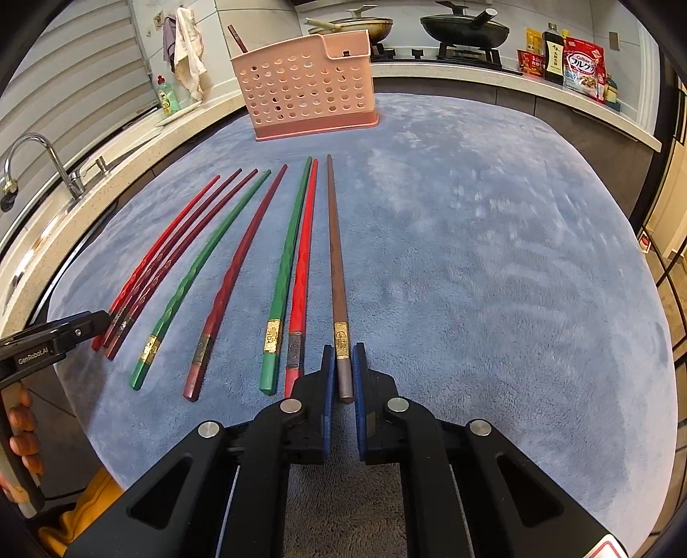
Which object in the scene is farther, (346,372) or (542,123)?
(542,123)

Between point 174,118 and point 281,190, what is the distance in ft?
2.61

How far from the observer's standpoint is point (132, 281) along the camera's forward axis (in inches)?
7.25

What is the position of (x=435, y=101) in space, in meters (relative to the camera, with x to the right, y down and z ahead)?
(0.170, -0.355, 0.392)

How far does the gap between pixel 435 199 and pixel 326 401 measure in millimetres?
167

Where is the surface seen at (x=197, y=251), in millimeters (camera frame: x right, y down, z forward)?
(-122, -31, 195)

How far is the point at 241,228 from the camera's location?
7.91 inches

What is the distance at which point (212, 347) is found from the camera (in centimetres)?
13.7

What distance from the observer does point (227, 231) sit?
0.20m

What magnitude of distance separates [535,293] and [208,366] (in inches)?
7.50

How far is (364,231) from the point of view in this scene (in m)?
0.18

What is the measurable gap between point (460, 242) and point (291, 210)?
0.13m

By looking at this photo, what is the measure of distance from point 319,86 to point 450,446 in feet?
1.22

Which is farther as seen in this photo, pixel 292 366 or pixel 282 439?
pixel 292 366

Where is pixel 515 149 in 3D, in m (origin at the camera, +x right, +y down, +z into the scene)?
(0.202, -0.165, 0.237)

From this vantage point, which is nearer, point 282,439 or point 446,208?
point 282,439

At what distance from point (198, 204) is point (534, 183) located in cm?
34.6

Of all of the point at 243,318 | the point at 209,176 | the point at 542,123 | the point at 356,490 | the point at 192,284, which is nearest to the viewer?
the point at 356,490

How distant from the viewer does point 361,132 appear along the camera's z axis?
0.30 m

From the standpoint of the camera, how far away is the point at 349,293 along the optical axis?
5.79 inches

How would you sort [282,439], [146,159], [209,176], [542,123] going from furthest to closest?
[146,159] > [542,123] > [209,176] > [282,439]

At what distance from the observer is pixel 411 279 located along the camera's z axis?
146 mm

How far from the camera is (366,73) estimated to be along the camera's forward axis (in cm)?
25.1
